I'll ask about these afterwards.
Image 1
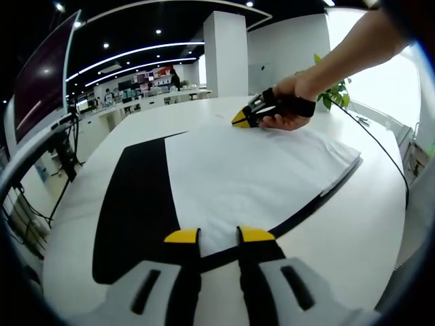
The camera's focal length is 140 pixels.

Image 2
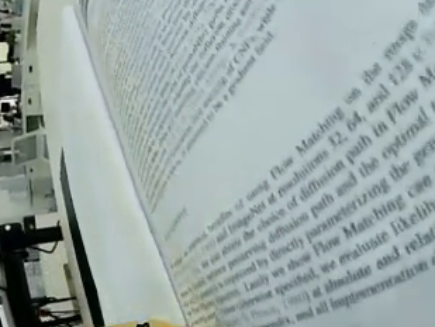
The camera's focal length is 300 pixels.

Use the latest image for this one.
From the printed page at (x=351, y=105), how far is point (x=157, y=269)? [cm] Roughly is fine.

12 centimeters

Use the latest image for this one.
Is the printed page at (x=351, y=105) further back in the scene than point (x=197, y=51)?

No

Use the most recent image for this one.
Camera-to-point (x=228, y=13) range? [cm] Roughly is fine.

7 centimeters

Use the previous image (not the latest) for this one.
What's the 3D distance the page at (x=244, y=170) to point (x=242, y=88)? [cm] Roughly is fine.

304 centimeters

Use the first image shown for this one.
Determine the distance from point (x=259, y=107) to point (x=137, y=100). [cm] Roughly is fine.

262 centimeters

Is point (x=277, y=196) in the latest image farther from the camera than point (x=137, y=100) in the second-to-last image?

No

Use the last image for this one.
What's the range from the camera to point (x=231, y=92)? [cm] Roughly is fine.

8 centimeters

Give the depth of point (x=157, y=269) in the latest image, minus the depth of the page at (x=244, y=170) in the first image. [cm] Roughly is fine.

-6 centimeters

